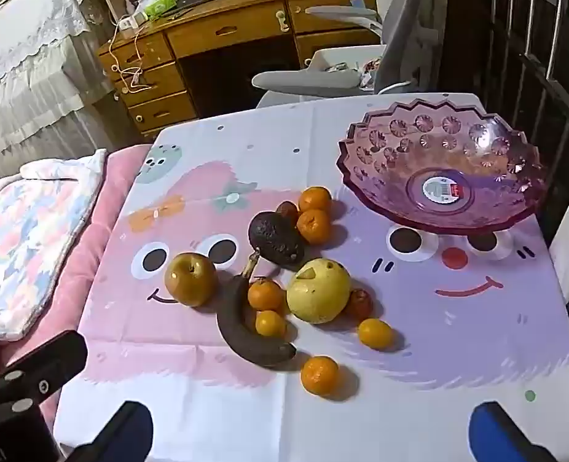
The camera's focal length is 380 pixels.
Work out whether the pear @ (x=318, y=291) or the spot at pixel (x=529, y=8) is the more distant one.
The spot at pixel (x=529, y=8).
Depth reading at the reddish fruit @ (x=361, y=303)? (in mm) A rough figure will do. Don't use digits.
Three hundred eighty-four millimetres.
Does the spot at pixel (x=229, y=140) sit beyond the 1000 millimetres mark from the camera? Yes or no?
No.
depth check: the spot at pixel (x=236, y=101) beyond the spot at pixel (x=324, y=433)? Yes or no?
Yes.
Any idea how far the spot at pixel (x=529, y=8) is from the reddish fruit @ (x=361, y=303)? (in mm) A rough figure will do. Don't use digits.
Seven hundred nine millimetres.
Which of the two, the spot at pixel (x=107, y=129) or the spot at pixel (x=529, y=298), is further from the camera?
The spot at pixel (x=107, y=129).
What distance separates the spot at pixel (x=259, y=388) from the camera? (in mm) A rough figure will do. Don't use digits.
Three hundred seventy-four millimetres.
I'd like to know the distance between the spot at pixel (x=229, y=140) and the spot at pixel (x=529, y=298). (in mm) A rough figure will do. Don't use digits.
Five hundred fifty-eight millimetres.
